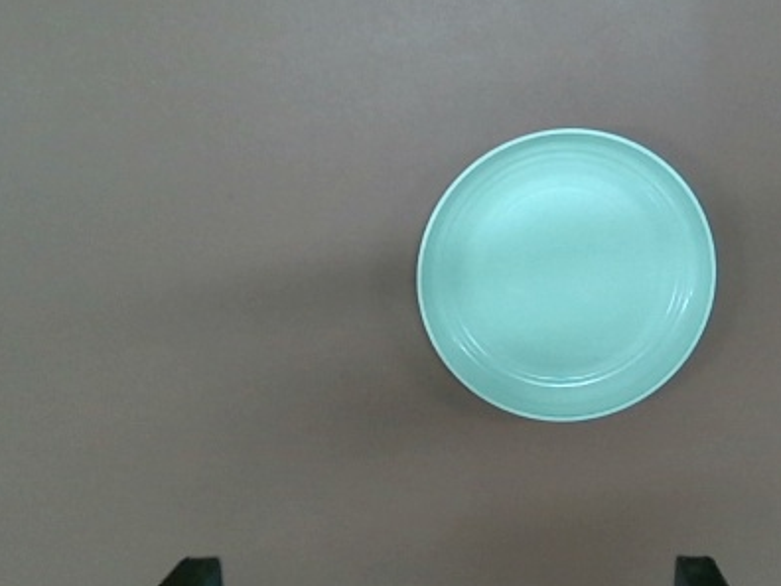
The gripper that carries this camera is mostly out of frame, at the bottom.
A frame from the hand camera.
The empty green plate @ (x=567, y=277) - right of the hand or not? yes
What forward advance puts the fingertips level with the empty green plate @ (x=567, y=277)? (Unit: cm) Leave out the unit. 36.7
